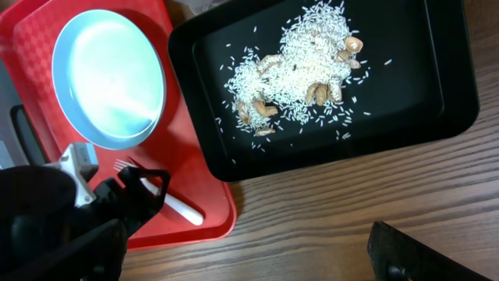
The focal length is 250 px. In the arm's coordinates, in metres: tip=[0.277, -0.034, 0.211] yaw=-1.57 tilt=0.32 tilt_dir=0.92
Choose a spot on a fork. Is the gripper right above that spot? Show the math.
Fork: at (179, 206)
Going straight down, the gripper lands at: (295, 127)
Gap right in the image ≈ -0.162 m
Gap up in the image ≈ -0.126 m
Image right, in the arm's axes = (cos(yaw), sin(yaw)) = (cos(-1.57), sin(-1.57)) = (0.001, -1.000)
Image up, in the arm's axes = (-sin(yaw), cos(yaw)) = (1.000, 0.001)
Move = gap right × image right + gap up × image up = -0.162 × (0.001, -1.000) + (-0.126) × (1.000, 0.001) = (-0.126, 0.162) m
New position = tip + move = (0.277, -0.034) + (-0.126, 0.162) = (0.151, 0.128) m
Length of the move = √((-0.126)² + 0.162²) = 0.205 m
Lined up (within 0.02 m)? 0.205 ≥ 0.02, so no
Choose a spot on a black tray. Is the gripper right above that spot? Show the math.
Black tray: at (416, 93)
Going straight down, the gripper lands at: (295, 127)
Gap right in the image ≈ 0.121 m
Gap up in the image ≈ 0.043 m
Image right, in the arm's axes = (cos(yaw), sin(yaw)) = (cos(-1.57), sin(-1.57)) = (0.001, -1.000)
Image up, in the arm's axes = (-sin(yaw), cos(yaw)) = (1.000, 0.001)
Move = gap right × image right + gap up × image up = 0.121 × (0.001, -1.000) + 0.043 × (1.000, 0.001) = (0.043, -0.121) m
New position = tip + move = (0.277, -0.034) + (0.043, -0.121) = (0.320, -0.155) m
Length of the move = √(0.043² + (-0.121)²) = 0.128 m
Lined up (within 0.02 m)? 0.128 ≥ 0.02, so no
